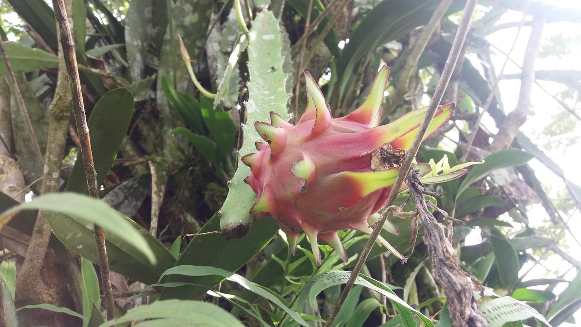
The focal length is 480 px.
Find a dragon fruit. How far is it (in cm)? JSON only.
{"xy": [330, 168], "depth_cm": 28.5}
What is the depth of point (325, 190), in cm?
28.2
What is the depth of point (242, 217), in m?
0.313
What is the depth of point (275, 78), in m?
0.398
